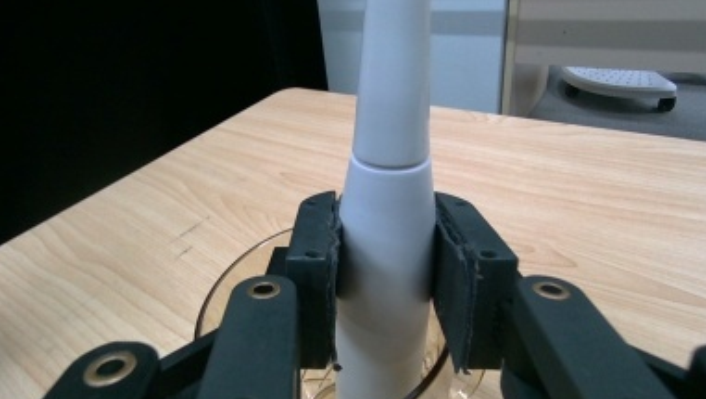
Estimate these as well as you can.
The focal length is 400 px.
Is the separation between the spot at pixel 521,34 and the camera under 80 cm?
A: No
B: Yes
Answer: A
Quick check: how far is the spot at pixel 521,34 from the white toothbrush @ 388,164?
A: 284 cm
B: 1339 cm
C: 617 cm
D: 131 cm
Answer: D
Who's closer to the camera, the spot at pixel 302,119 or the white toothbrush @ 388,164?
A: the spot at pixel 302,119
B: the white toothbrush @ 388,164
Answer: B
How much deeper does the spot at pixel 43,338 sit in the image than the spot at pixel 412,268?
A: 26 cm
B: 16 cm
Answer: B
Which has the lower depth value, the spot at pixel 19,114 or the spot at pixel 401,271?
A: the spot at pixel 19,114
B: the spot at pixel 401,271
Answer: B
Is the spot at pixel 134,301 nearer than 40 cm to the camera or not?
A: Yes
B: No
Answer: A
